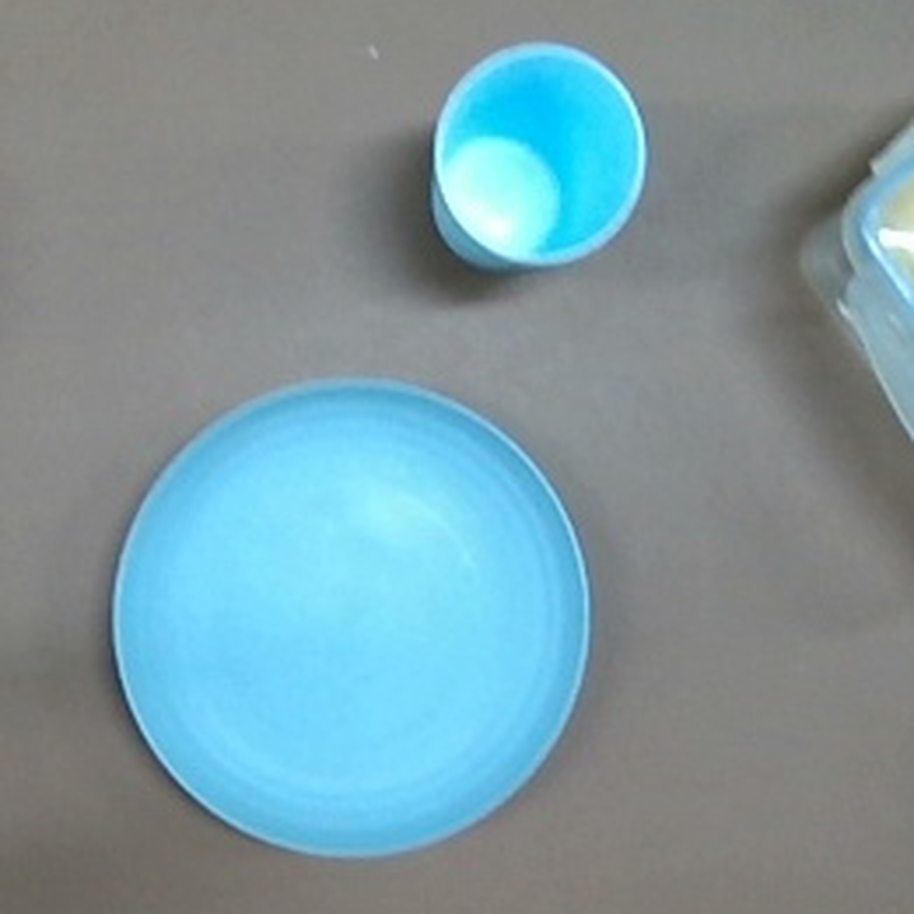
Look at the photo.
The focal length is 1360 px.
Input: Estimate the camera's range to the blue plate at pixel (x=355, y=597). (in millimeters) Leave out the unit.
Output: 588
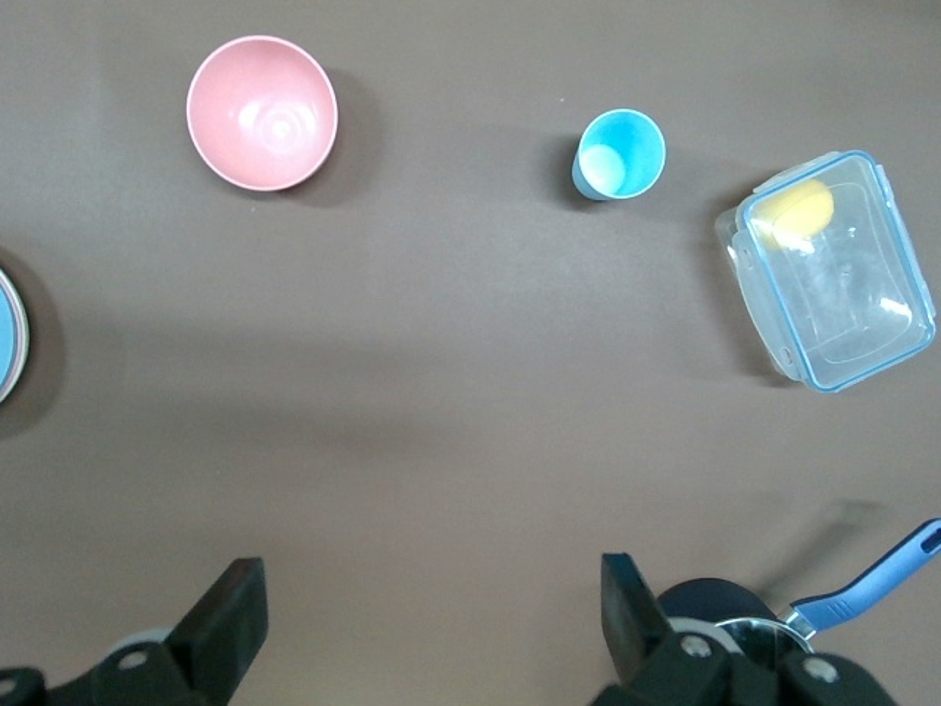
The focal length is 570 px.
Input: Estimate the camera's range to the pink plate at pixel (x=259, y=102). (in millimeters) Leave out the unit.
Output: 547
